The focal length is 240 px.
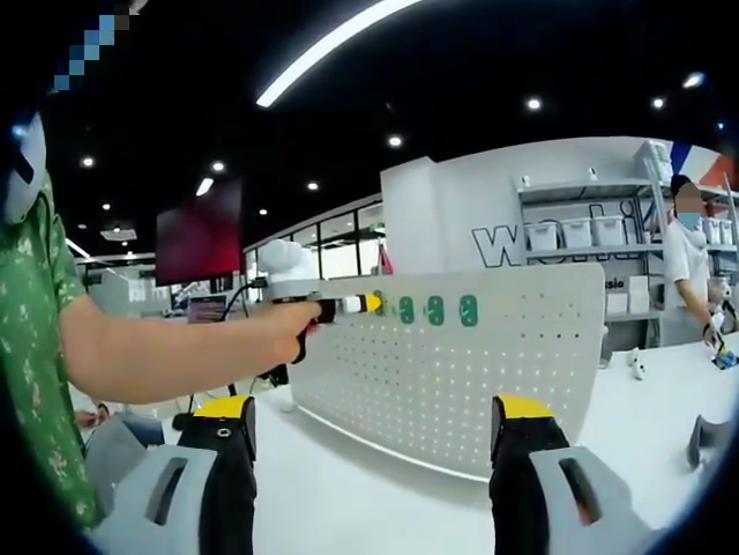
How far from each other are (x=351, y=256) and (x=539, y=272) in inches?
165.59

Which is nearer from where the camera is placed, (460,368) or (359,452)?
(460,368)

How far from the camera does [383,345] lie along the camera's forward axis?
16.70 inches

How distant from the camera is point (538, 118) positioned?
5.907ft

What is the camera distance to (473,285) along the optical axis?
0.316 m

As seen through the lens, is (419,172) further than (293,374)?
Yes

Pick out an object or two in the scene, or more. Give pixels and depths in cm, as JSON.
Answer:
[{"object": "pegboard", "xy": [462, 370], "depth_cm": 33.2}, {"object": "white desk", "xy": [382, 491], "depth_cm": 31.6}]

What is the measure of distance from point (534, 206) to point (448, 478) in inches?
102.81

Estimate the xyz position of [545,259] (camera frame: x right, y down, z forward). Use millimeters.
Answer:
(1813, -280, 2098)

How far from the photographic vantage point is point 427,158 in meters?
2.683

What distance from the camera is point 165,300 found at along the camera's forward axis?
12.763 ft

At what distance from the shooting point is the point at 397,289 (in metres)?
0.398

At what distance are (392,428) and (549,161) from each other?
293.0cm

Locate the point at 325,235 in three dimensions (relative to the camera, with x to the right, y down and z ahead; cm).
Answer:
(-97.9, -103.3, 482.6)

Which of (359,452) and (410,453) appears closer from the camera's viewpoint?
(410,453)

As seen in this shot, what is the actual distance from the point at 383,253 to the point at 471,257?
1.044 m

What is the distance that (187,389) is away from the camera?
174 millimetres

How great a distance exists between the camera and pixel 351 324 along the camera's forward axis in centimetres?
47.4
